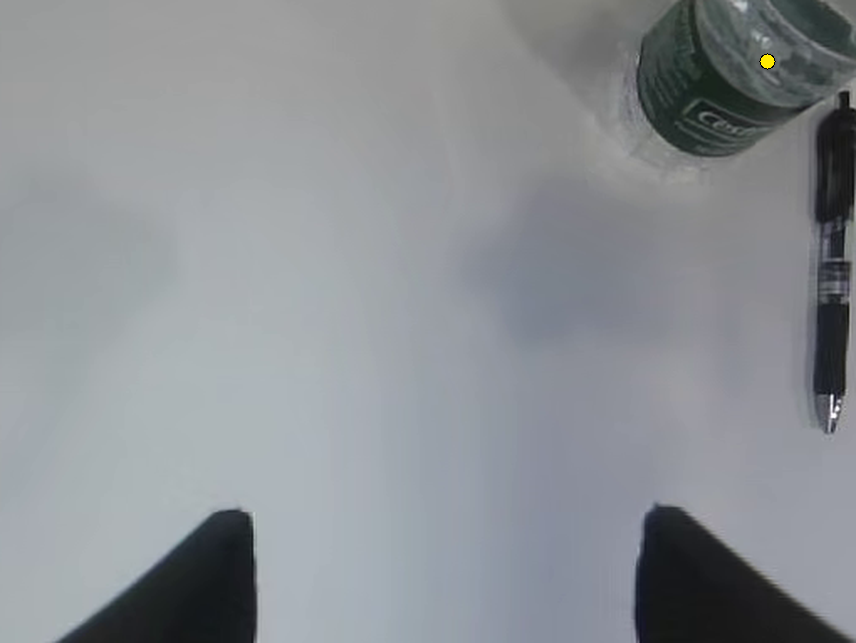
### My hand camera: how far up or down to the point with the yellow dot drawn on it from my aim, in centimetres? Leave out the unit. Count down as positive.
-6.4

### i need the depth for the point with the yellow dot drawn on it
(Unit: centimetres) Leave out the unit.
25.6

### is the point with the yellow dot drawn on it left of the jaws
No.

